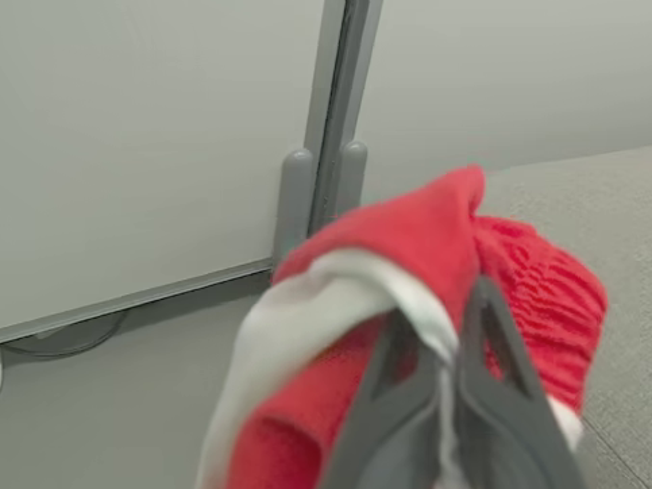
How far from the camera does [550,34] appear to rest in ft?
2.934

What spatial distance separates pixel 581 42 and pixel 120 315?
2.435ft

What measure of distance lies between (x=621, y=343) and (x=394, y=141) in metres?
0.515

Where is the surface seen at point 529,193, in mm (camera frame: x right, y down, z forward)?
(187, -47, 586)

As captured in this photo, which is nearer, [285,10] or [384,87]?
[285,10]

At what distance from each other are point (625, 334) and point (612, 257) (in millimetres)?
89

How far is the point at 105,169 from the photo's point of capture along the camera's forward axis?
705 millimetres

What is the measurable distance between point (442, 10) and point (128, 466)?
2.015ft

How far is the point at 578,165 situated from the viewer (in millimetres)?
661

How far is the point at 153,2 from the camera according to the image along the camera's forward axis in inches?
24.69

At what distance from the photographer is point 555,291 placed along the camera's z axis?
4.19 inches

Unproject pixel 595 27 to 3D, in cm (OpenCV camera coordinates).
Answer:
(39.9, -32.5, 92.6)

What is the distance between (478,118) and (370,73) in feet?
0.706

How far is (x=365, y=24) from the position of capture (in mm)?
747

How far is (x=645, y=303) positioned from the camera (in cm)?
45.7

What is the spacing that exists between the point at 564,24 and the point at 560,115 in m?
0.172

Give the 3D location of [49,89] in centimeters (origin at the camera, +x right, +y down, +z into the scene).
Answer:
(-23.5, -13.5, 63.3)

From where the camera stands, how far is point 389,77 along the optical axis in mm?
813

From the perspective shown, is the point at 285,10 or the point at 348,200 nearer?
the point at 285,10

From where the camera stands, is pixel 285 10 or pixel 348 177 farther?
pixel 348 177

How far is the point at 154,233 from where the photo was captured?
2.566 feet
